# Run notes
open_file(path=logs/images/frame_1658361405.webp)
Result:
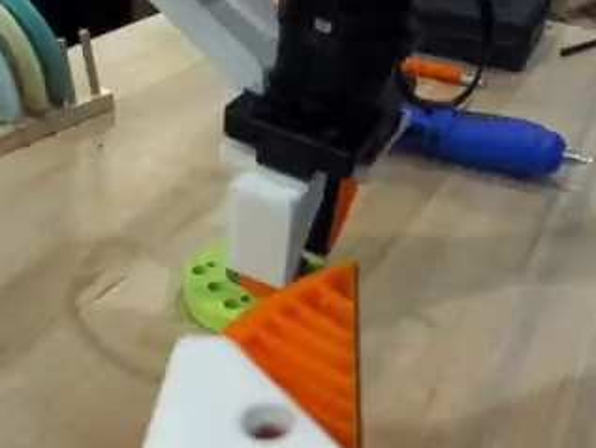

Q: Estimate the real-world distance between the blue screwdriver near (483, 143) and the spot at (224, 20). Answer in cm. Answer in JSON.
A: {"result_cm": 29.7}
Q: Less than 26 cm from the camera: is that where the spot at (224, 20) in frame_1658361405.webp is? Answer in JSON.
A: {"result": false}
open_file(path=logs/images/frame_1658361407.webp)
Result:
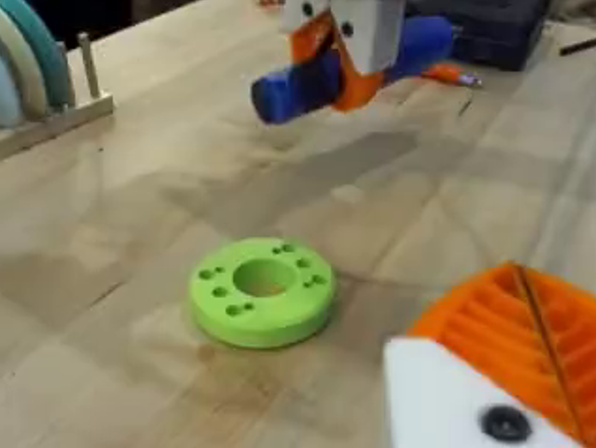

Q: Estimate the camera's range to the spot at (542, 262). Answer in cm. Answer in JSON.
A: {"result_cm": 47.4}
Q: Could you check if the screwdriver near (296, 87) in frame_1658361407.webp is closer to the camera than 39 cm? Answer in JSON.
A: {"result": false}
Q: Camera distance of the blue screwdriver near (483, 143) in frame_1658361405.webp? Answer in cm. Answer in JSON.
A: {"result_cm": 55.4}
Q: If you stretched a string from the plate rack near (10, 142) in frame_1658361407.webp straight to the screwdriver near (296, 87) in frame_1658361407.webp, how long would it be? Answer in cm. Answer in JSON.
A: {"result_cm": 25.5}
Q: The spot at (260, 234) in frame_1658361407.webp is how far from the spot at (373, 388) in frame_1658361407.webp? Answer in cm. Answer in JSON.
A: {"result_cm": 16.4}
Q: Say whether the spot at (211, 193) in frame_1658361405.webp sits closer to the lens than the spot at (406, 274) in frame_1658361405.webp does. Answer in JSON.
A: {"result": false}
